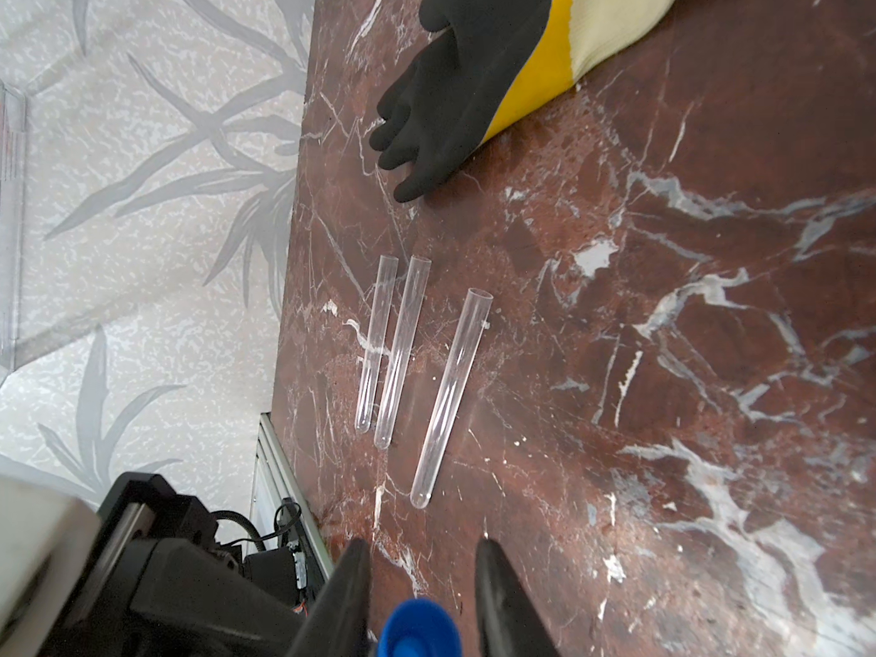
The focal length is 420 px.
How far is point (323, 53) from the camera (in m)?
0.548
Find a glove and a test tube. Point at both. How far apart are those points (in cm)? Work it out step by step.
Glove: at (540, 4), depth ≈ 20.4 cm
Test tube: at (473, 318), depth ≈ 25.5 cm
Difference in the image plane ≈ 14.4 cm
Depth difference = 25.5 − 20.4 = 5.1 cm
Total distance = √(difference in the image plane² + depth difference²) = √(14.4² + 5.1²) = 15.3 cm
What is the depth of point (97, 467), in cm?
65.6
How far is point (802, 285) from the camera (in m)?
0.130
